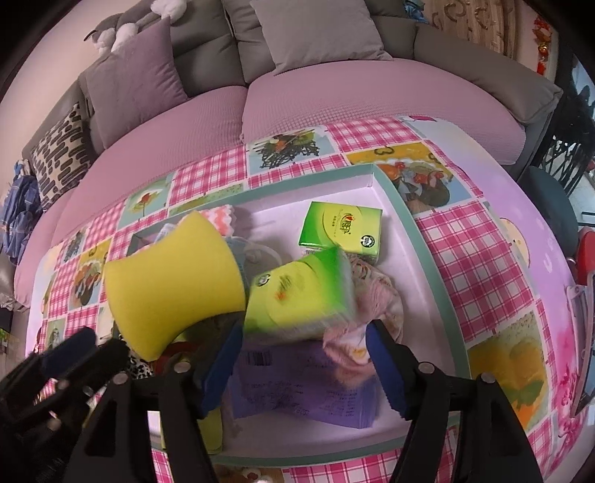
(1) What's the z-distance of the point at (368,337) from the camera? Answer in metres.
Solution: 0.110m.
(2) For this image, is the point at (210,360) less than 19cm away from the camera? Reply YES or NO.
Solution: YES.
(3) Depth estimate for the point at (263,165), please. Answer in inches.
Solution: 11.0in.
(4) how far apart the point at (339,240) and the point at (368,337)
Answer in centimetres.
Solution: 8.4cm.
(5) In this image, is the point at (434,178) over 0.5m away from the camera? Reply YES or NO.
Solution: NO.
